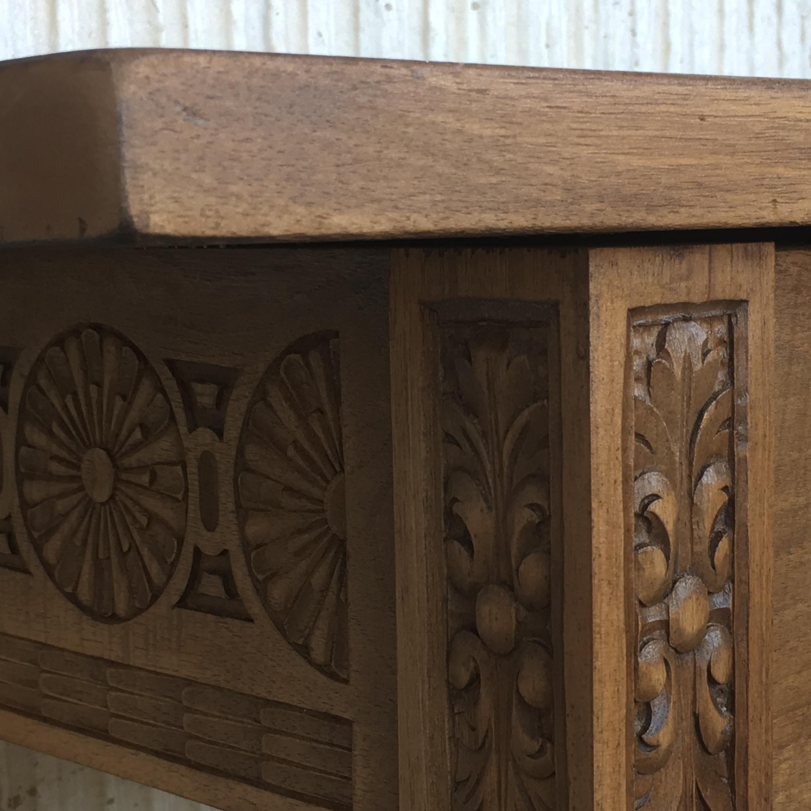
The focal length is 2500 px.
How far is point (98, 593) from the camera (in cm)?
61.7
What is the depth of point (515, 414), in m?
0.483
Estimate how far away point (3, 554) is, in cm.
64.7
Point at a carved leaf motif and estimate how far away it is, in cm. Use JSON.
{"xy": [681, 603], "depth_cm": 49.5}
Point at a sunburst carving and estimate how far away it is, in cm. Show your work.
Position in the image: (299, 499)
Opposite edges: (290, 344), (317, 668)
Size in the image = √((317 − 290)² + (668 − 344)²) = 325 px
Real size ≈ 7.2 cm
Distance = focal length × real size / size in the image = 2500 × 7.2 / 325 = 55.4 cm
